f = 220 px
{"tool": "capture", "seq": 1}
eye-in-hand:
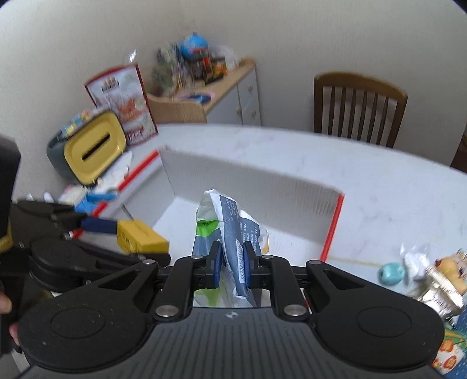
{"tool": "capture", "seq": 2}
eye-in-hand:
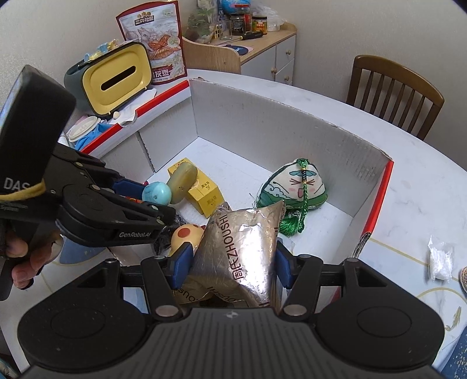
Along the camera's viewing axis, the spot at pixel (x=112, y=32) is 43 centimetres out.
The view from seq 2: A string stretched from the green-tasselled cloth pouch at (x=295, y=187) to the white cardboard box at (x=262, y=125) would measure 9 centimetres.
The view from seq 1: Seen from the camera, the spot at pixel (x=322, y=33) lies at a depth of 72 centimetres.
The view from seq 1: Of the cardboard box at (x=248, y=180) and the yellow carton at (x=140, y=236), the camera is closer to the yellow carton.
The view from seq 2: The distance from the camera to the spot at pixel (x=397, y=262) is 21 centimetres.
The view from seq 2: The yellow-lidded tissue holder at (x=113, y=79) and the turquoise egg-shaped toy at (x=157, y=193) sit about 35 centimetres from each other.
